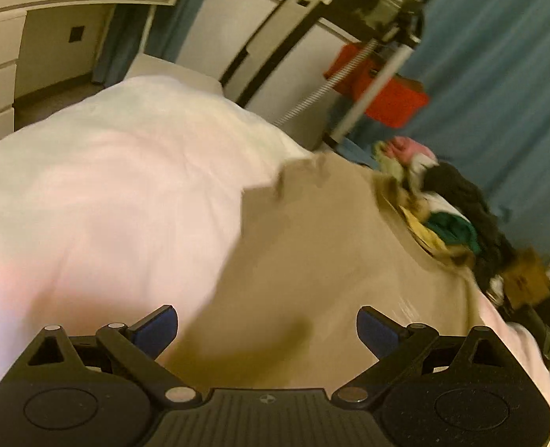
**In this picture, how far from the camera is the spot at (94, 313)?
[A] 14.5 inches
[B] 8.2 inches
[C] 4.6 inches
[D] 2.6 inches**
[C]

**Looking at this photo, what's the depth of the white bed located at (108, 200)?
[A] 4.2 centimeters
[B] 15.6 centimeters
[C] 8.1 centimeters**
[B]

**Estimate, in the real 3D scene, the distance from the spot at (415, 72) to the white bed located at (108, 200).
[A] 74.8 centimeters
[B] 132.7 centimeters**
[B]

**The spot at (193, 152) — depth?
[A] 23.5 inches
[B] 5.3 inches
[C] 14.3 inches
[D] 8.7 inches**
[D]

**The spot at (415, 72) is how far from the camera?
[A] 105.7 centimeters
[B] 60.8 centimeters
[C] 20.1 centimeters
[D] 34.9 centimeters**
[A]

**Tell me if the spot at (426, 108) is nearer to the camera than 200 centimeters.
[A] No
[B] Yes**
[B]

